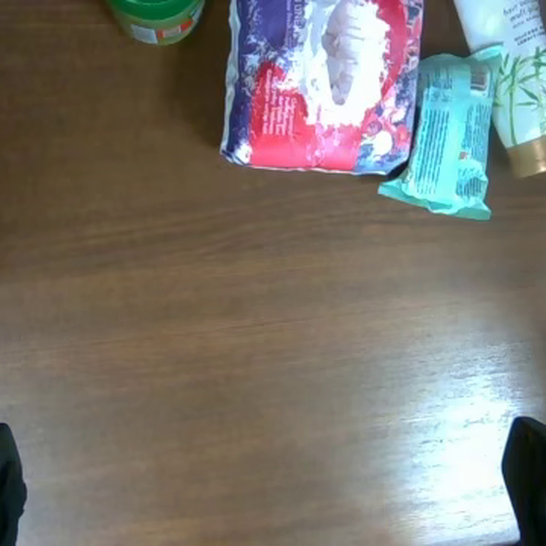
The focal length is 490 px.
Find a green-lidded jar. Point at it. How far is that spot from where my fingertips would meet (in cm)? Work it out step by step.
Where the fingertips would meet: at (261, 448), depth ~ 9.5 cm
Green-lidded jar: at (158, 21), depth ~ 29.4 cm
Ahead = object depth - fingertip depth = 29.4 - 9.5 = 19.9 cm
Right of the fingertips ~ -6.4 cm
Down from the fingertips ~ -18.5 cm
Straight-line distance = sqrt(ahead**2 + right**2 + down**2) = sqrt(19.9**2 + (-6.4)**2 + (-18.5)**2) = 27.9 cm
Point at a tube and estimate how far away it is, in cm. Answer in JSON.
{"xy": [545, 141], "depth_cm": 35.6}
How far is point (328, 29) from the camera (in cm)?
30.1
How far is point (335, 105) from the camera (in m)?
0.312
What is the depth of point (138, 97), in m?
0.361
